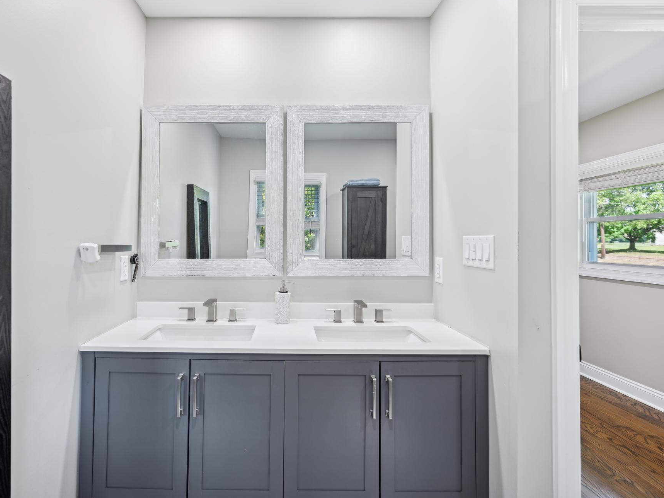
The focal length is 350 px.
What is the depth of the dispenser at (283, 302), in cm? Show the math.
Edges: (283, 280), (281, 324)
Physical size ≈ 21.2 cm
Size in pixels = √((283 − 281)² + (324 − 280)²) = 44 px
Distance from the camera = focal length × physical size / size in pixels = 350 × 21.2 / 44 = 168.6 cm
